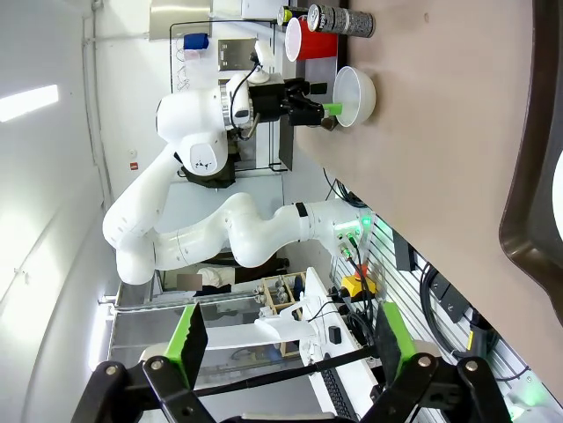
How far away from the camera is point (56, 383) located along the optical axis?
6.990ft

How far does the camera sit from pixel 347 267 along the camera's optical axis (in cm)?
101.8

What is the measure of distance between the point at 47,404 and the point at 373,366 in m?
2.82

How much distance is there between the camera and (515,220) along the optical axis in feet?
0.89

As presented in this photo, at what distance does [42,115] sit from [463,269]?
332.9 cm

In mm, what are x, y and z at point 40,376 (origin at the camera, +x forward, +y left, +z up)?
(1930, 2127, -1368)

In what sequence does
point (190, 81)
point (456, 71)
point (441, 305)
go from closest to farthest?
point (456, 71)
point (441, 305)
point (190, 81)

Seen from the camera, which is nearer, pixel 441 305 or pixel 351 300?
pixel 441 305

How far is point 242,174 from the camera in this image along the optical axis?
4.84 m

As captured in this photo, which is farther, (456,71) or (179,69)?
(179,69)

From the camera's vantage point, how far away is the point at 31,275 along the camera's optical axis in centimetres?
204.3

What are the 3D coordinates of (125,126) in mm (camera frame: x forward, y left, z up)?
(3690, 2095, 1206)

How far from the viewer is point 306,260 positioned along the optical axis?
3.62 m

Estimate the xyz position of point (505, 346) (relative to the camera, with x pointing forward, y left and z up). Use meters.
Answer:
(0.431, -0.382, -0.222)

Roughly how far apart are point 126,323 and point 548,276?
170.62 inches

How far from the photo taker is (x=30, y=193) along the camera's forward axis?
6.944 ft

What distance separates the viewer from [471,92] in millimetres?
322

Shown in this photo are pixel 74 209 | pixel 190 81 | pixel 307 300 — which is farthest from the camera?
pixel 190 81

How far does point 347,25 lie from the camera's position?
1.550 ft

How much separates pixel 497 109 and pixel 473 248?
173 mm

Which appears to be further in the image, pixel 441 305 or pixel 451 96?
pixel 441 305

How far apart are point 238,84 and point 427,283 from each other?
556mm

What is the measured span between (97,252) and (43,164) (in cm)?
154.9
